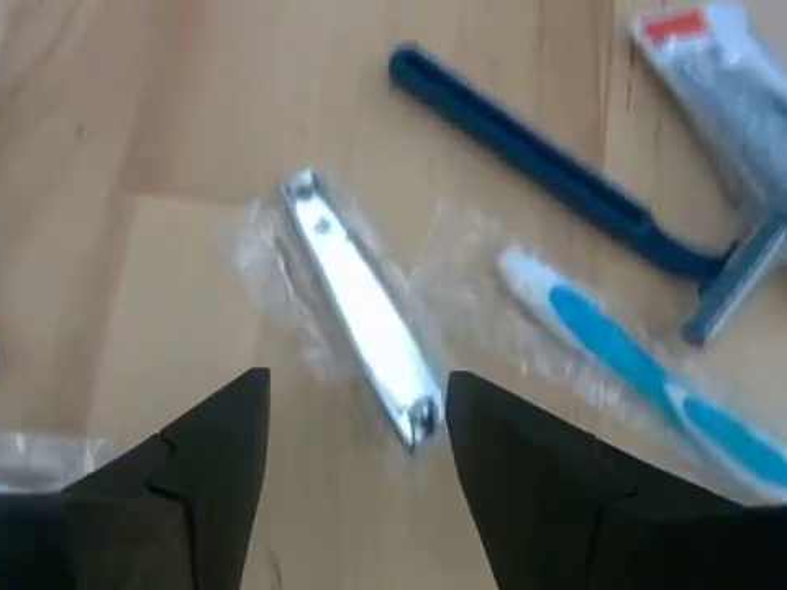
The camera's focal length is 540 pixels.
(1) Would it be wrong to say the gripper is to the right of the blue-and-white toothbrush at <755, 458> in the wrist camera image?
Solution: yes
(2) To look directly at the blue-and-white toothbrush at <755, 458>, should a person sharing the camera's viewpoint turn left or right?
Solution: right
